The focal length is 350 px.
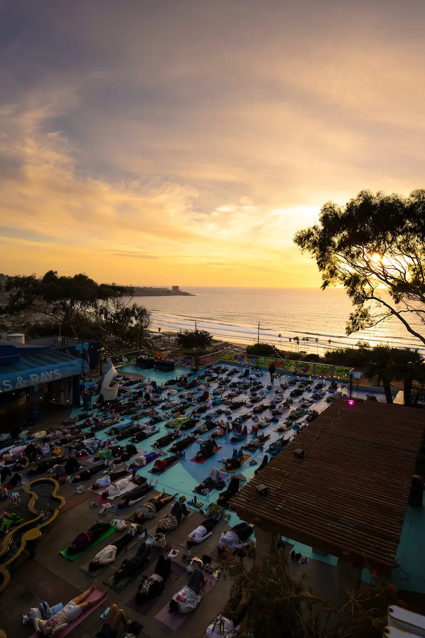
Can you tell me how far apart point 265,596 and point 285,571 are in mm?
606

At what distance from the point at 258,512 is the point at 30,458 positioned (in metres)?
12.1

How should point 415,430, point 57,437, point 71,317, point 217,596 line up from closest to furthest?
1. point 217,596
2. point 415,430
3. point 57,437
4. point 71,317

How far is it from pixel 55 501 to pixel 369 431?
11.4m

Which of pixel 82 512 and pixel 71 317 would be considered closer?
pixel 82 512

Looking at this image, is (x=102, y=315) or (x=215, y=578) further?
(x=102, y=315)

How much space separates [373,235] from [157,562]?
19.2 meters

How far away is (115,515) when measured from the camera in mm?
11955

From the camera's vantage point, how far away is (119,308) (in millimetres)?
50037

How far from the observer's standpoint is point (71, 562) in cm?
978

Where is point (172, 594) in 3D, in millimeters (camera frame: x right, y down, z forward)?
(-1003, 6921, 8719)

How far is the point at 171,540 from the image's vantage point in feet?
34.9

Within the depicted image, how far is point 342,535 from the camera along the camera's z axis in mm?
7319

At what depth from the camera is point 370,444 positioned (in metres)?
11.5

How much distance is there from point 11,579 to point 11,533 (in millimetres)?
1214

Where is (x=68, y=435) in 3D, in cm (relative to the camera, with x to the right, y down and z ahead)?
(-751, 608, 1810)

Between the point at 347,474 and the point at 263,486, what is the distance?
263 centimetres

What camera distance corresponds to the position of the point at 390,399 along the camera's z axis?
68.1 feet

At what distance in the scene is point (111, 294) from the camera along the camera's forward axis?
4714cm

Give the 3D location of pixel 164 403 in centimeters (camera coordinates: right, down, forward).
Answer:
(-319, 565, 2304)

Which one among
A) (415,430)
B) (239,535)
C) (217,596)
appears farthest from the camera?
(415,430)

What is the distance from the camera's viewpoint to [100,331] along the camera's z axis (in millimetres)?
46886
